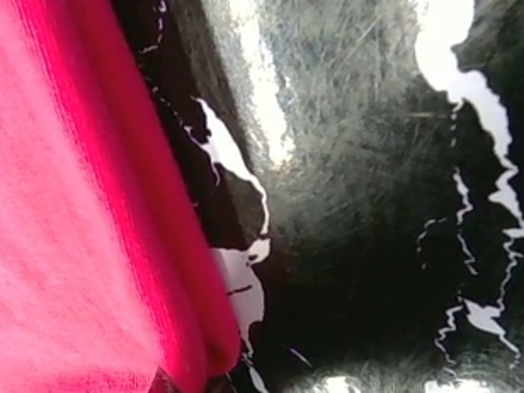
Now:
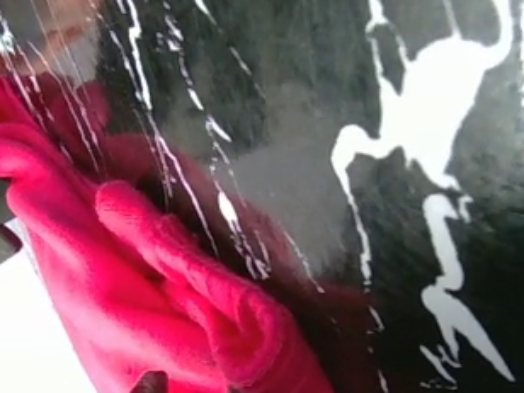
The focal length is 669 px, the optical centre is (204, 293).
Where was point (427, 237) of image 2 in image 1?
moved
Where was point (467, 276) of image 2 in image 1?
moved
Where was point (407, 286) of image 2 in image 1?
moved
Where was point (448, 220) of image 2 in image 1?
moved
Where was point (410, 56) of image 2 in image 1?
moved
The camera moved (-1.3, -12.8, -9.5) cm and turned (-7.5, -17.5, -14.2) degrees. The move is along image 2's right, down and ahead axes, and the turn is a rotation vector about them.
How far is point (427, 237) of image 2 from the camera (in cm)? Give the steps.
In image 1: it moved, so can't triangulate
Estimated depth ≈ 7.5 cm
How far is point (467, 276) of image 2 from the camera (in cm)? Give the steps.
In image 1: it moved, so can't triangulate
Estimated depth ≈ 7.2 cm
